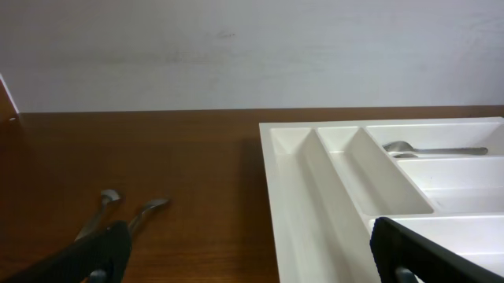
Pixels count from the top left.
Along the gripper's pointing direction, the tray near [340, 184] lies ahead of the fingertips by 18.5 cm.
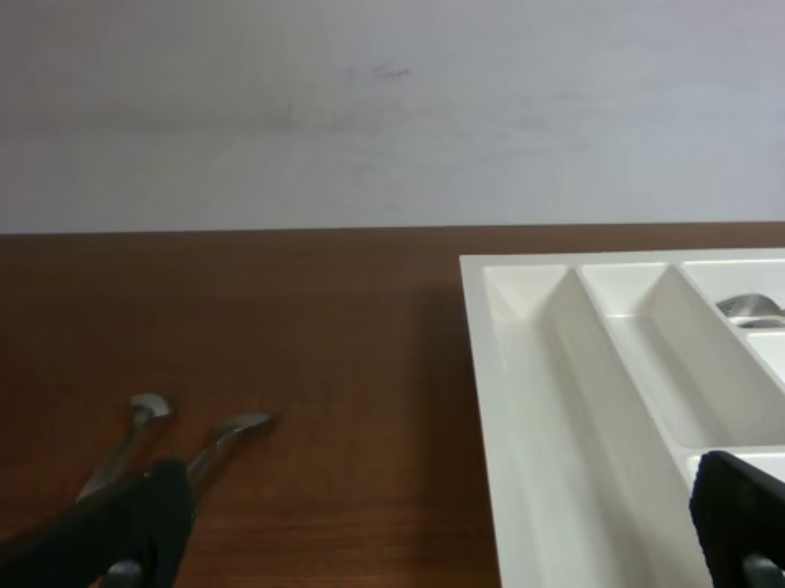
Along the gripper's pointing direction, the utensil near [152, 409] lies ahead of the fingertips by 21.1 cm.
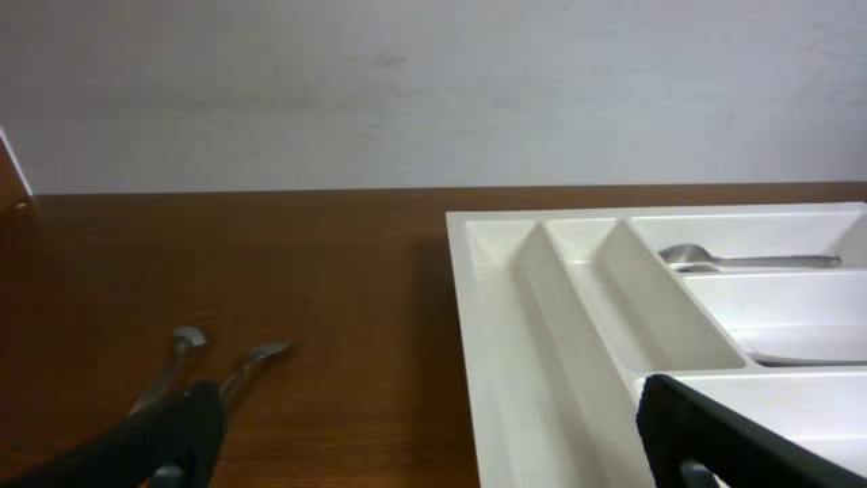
Along the gripper's pointing direction, the utensil near [191, 338] lies ahead of the fingertips by 21.2 cm.
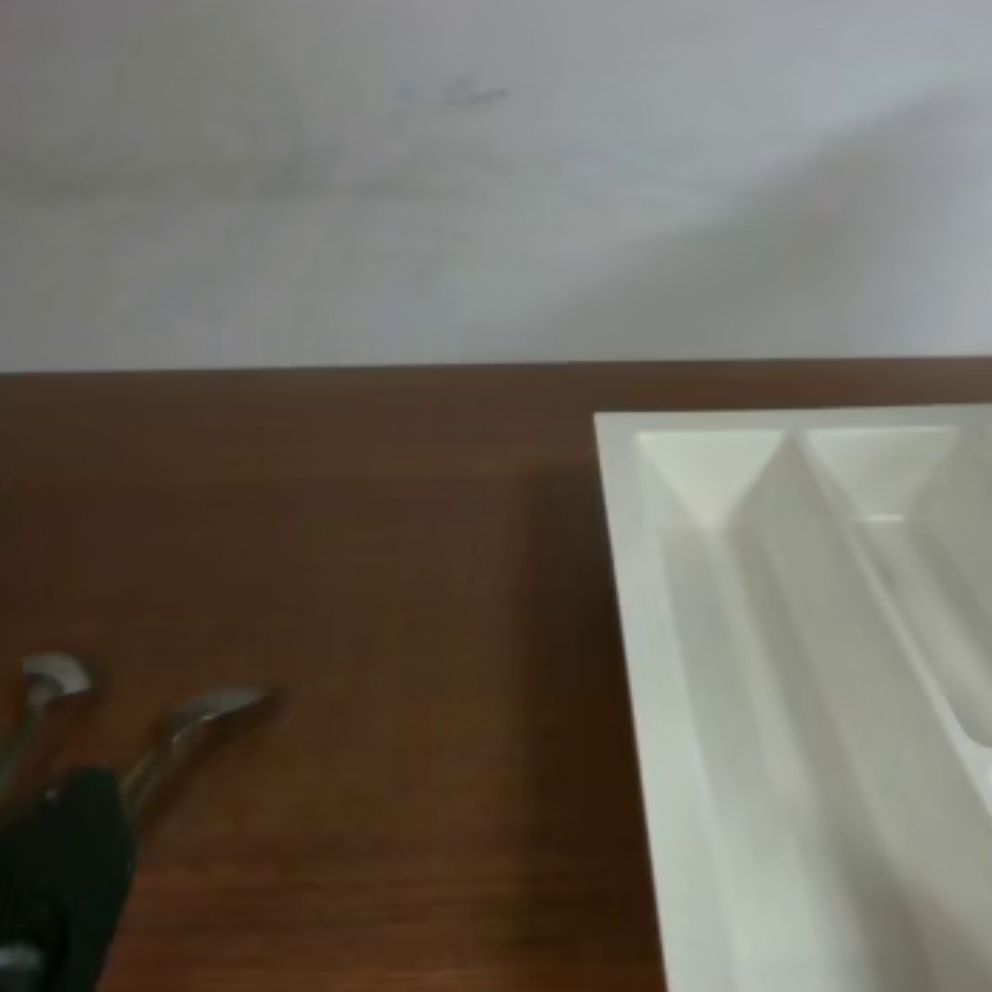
Along the gripper's pointing direction, the utensil near [61, 677] lies ahead of the fingertips by 21.3 cm.
